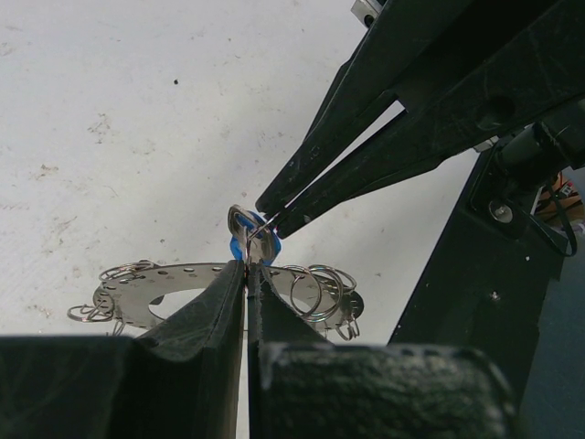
Work out how far point x=326, y=48 is from point x=179, y=238.
1) 642mm
2) 333mm
2
Is it point x=282, y=192 or point x=326, y=48 that's closer to the camera?
1) point x=282, y=192
2) point x=326, y=48
1
For this image, determine the depth of point x=291, y=335.
1) 81mm
2) 37mm
3) 118mm
4) 55mm
1
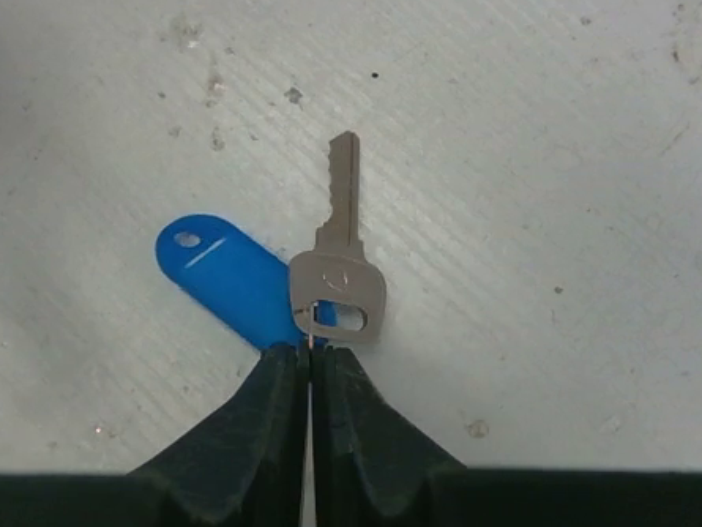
Work out how far point x=54, y=13 is from point x=57, y=48. Answer in millimetres. Roughly is fine.
9mm
For this image, determine the depth of point x=682, y=259.
1) 75mm
2) 170mm
3) 113mm
4) 50mm
2
